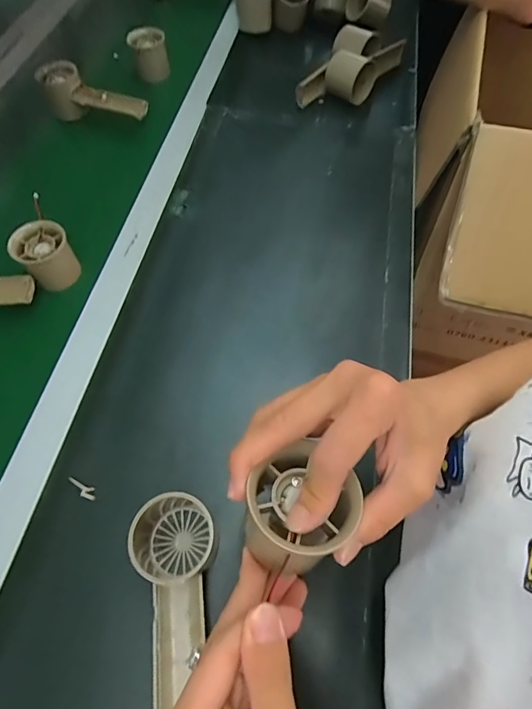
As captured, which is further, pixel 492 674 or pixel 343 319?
pixel 343 319

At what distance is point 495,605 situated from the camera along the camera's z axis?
17.8cm

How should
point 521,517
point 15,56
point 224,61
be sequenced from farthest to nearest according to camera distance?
point 15,56 > point 224,61 > point 521,517

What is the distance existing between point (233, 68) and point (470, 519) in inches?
30.15

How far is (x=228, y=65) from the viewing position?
2.283 ft

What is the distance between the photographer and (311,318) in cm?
46.4

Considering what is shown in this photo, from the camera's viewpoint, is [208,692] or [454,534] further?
[454,534]

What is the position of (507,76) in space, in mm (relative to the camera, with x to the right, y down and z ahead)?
(361, -416, 616)

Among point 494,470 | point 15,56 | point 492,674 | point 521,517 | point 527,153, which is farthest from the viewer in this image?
point 15,56

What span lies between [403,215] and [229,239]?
0.706 feet

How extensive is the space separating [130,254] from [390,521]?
1.283 feet

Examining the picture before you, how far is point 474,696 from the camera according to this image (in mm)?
168

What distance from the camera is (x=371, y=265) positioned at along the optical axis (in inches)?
18.75

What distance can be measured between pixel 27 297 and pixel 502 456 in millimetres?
439

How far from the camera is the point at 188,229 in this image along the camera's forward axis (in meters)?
0.49

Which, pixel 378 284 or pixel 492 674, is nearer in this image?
pixel 492 674

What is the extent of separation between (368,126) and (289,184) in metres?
0.17

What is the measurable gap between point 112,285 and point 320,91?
430mm

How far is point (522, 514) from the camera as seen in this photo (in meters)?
0.19

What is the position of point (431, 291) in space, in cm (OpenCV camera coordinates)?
(23.6, -9.1, 58.9)

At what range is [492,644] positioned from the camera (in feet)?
0.56

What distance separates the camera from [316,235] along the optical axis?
50.0 centimetres

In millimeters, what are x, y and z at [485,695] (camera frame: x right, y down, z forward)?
(87, 135, 164)
